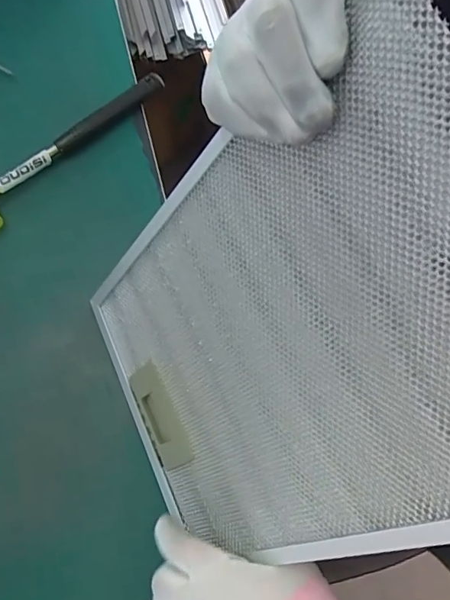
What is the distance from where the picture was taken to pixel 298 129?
236 mm

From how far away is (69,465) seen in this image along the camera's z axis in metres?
0.423

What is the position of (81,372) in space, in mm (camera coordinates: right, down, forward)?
(-136, 68, 428)

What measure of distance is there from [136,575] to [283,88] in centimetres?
40.4

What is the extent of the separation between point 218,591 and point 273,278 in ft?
0.703

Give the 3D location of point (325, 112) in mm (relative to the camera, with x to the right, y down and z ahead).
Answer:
(47, -88, 227)

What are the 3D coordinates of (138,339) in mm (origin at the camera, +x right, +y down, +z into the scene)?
(-74, 34, 393)

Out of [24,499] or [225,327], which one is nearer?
[225,327]

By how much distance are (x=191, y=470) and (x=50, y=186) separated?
0.321 meters

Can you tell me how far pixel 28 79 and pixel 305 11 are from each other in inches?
27.16

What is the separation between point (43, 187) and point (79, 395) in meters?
0.220

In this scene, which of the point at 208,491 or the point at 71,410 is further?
the point at 71,410

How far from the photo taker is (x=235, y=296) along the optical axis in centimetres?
30.5

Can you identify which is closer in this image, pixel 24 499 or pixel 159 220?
pixel 159 220

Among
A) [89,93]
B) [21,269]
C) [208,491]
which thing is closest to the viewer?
[208,491]

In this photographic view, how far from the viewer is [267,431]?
12.05 inches

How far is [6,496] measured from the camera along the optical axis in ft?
1.344

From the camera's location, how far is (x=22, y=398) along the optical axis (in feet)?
1.385

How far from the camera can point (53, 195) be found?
484 millimetres

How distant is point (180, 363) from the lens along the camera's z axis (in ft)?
1.182

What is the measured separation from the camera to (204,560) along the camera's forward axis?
0.315m

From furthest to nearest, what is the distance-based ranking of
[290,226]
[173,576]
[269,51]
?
[173,576], [290,226], [269,51]

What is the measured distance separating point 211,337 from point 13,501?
0.843 feet
